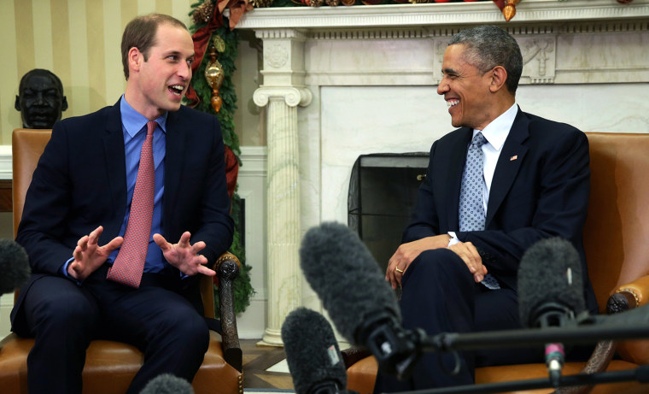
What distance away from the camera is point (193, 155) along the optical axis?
7.95 feet

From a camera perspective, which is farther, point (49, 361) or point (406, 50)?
point (406, 50)

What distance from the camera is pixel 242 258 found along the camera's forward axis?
411 centimetres

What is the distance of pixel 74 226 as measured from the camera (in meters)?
2.38

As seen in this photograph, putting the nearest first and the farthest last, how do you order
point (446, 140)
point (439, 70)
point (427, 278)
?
1. point (427, 278)
2. point (446, 140)
3. point (439, 70)

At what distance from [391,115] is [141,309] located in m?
2.28

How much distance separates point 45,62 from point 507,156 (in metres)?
2.98

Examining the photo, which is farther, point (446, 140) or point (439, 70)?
point (439, 70)

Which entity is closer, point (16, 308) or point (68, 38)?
point (16, 308)

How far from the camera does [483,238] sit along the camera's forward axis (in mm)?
2182

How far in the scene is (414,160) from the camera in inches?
155

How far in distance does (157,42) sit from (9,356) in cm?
105

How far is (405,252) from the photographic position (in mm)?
2209

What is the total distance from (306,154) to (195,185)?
1817mm

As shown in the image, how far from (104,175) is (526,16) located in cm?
221

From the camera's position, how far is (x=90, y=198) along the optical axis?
7.64ft

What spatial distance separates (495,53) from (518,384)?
1833 mm

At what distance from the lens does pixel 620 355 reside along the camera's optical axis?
2.06 metres

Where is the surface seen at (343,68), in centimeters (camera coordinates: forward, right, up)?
(409, 10, 70)

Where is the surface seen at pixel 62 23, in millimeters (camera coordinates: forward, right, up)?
(4254, -1480, 980)

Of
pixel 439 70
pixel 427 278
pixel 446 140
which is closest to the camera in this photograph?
pixel 427 278

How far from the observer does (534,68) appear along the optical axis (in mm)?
3822

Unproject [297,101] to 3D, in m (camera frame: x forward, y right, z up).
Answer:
(3.95, -0.14, 0.50)
